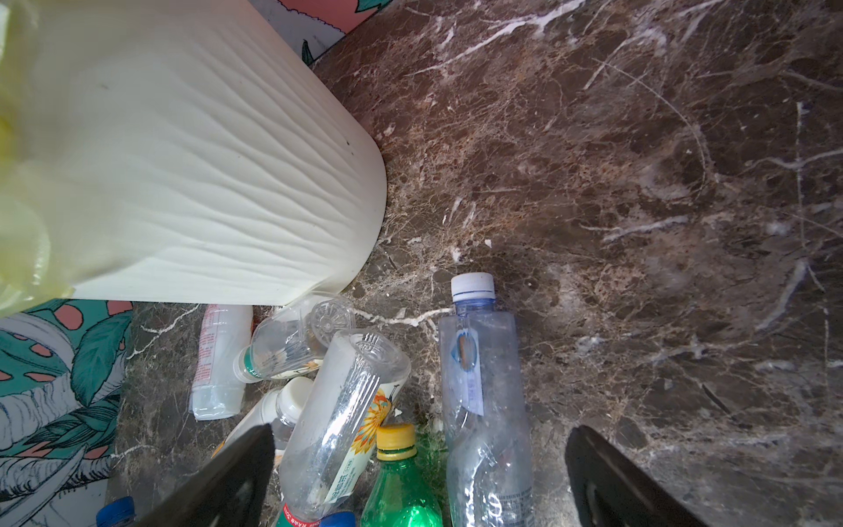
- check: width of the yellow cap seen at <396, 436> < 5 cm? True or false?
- True.
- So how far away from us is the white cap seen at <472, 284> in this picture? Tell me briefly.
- 21.3 cm or so.
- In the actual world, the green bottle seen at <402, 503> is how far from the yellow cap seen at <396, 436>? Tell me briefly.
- About 4.0 cm, straight-line.
